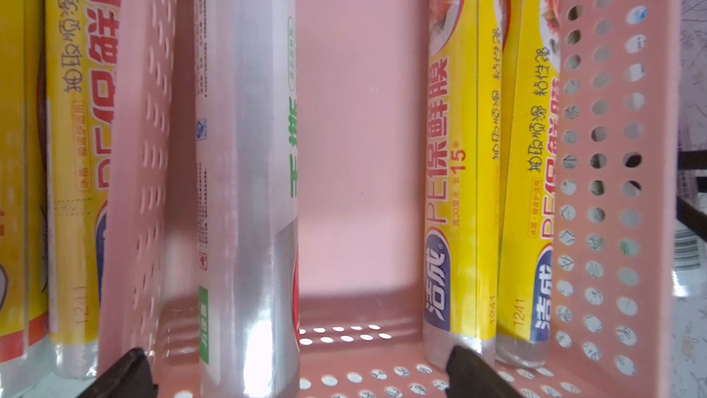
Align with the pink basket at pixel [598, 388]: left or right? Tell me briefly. I'd say right.
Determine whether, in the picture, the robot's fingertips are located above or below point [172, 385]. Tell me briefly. The robot's fingertips appear above point [172, 385] in the picture.
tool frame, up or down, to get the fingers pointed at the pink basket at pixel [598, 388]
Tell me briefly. Shift down.
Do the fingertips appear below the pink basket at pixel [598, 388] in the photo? No.
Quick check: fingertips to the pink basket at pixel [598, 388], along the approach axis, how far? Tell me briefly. Something like 4.8 centimetres.
